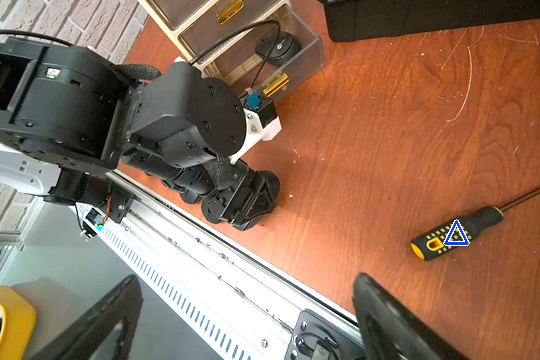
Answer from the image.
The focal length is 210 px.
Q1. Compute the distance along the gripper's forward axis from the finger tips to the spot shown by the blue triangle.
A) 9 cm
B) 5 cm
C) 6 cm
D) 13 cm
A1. D

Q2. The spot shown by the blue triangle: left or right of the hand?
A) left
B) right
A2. B

